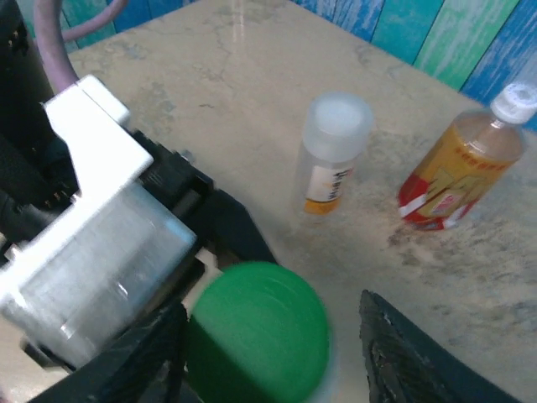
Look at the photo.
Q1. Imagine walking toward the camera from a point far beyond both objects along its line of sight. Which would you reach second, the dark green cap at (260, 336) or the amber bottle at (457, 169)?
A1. The dark green cap

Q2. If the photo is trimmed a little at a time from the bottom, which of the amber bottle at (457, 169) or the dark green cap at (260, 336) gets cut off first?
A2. The dark green cap

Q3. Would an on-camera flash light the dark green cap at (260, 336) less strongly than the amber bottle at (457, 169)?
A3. No

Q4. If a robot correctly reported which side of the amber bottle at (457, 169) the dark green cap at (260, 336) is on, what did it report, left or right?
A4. Left

